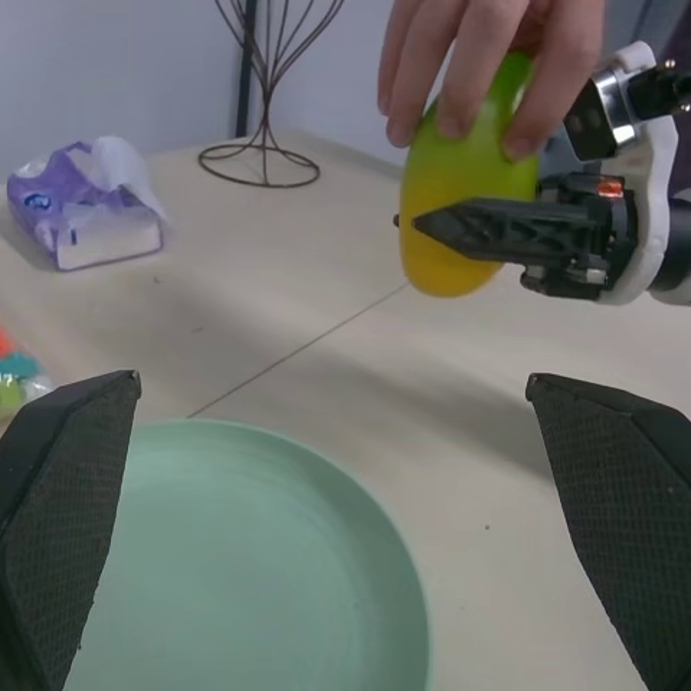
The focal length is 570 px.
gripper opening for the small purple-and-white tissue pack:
10.4 cm
